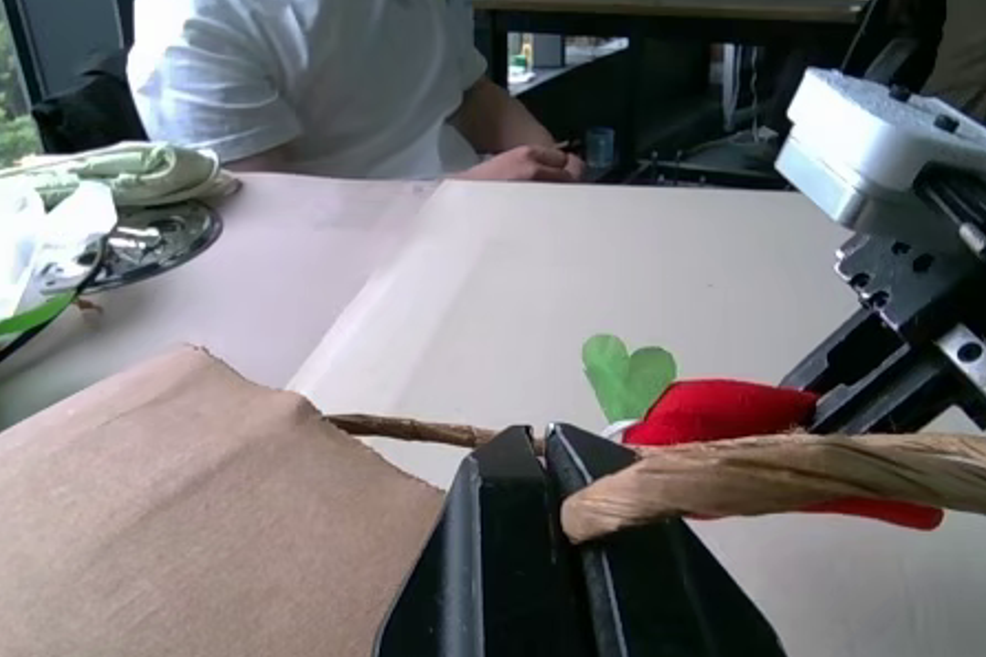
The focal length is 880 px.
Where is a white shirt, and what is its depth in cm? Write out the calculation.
Position in the image: (303, 38)
Opposite edges: (138, 12), (483, 61)
Span in the image = √((483 - 138)² + (61 - 12)²) = 348 px
True span ≈ 37.4 cm
Distance from the camera = focal length × true span / span in the image = 880 × 37.4 / 348 = 94.6 cm
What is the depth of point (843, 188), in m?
0.203
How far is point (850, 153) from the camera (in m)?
0.200
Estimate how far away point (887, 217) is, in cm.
20.6
